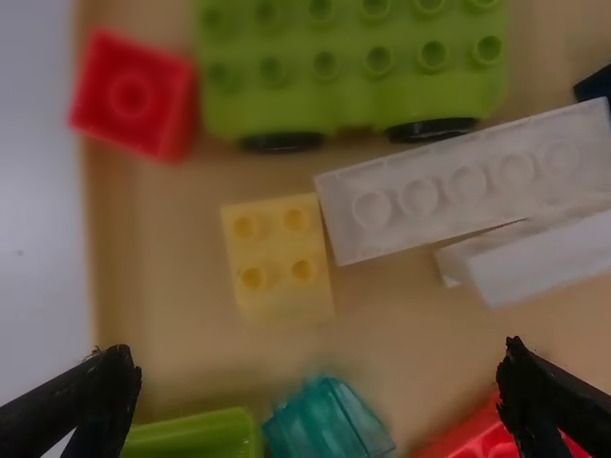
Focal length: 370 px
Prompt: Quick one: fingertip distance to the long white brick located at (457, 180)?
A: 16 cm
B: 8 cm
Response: B

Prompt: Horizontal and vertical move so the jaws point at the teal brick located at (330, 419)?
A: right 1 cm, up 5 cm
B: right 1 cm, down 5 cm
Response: B

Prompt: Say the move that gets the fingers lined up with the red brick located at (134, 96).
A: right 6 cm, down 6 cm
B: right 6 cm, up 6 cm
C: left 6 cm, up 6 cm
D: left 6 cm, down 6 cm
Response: C

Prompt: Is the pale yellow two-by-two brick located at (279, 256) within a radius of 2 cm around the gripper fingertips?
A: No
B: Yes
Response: A

